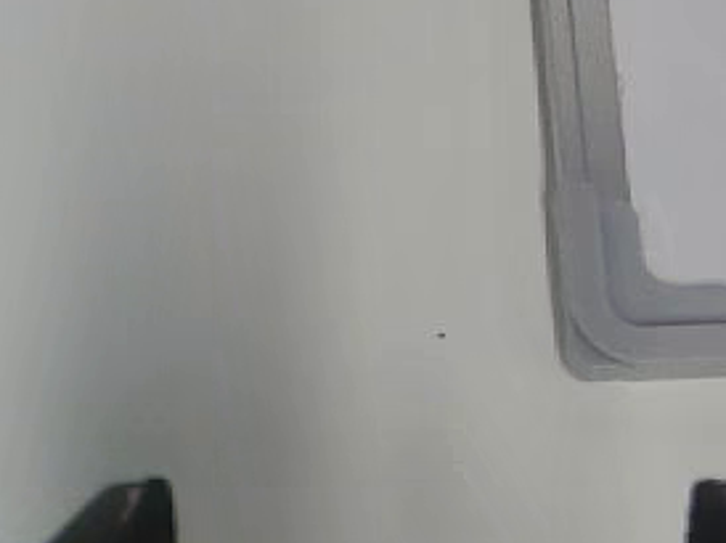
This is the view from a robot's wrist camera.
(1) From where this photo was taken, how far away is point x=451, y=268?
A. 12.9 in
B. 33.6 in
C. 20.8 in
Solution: A
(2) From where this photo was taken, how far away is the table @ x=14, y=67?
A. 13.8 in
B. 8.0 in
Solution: A
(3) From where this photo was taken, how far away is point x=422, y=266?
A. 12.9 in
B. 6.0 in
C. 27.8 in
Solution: A
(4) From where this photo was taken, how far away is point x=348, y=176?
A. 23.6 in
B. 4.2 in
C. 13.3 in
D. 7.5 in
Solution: C
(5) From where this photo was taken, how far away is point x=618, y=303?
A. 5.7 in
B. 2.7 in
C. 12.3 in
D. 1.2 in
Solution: C
